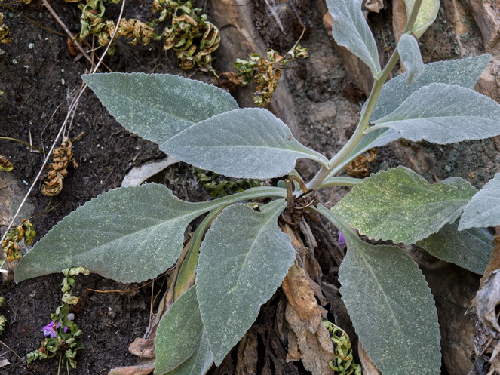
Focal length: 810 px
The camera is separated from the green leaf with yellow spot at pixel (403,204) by 573 mm.
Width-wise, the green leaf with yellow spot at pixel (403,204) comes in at 53 mm.
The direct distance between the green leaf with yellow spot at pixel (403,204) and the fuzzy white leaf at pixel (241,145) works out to 120 mm.
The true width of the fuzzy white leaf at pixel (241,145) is 47 mm.
